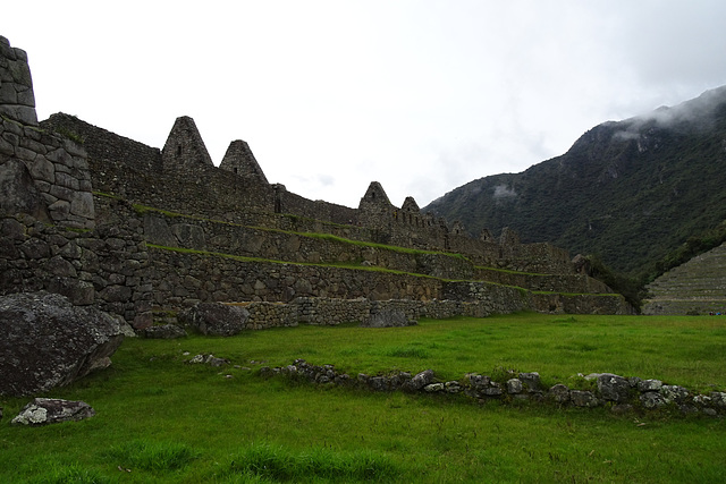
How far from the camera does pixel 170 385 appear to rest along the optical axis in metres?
7.82

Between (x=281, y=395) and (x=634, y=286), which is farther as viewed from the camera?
(x=634, y=286)

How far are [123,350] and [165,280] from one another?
197 inches

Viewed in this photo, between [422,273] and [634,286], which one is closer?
[422,273]

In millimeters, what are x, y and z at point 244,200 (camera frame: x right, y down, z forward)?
(-5353, -1895, 21969)

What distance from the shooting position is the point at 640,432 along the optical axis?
231 inches

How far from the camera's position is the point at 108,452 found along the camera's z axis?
15.9 feet

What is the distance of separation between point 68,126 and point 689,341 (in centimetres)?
1934

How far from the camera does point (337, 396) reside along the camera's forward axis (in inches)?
303

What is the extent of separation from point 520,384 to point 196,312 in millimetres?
8586

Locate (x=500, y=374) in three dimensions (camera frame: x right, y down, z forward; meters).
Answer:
(2.11, 2.03, 7.45)

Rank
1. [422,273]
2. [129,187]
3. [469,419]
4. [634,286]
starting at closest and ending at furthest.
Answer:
1. [469,419]
2. [129,187]
3. [422,273]
4. [634,286]

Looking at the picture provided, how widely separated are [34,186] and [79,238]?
1497 mm

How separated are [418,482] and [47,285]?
713cm

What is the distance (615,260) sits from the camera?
75.4 meters

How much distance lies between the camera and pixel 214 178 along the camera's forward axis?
20703 millimetres

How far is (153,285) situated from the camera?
44.4 ft

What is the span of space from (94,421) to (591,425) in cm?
613

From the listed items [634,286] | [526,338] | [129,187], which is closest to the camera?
[526,338]

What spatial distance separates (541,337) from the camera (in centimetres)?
1260

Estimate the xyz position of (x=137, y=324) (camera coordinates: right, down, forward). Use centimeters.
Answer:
(-485, 178, 1048)

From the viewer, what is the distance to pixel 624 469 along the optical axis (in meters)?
4.75

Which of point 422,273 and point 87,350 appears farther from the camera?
point 422,273
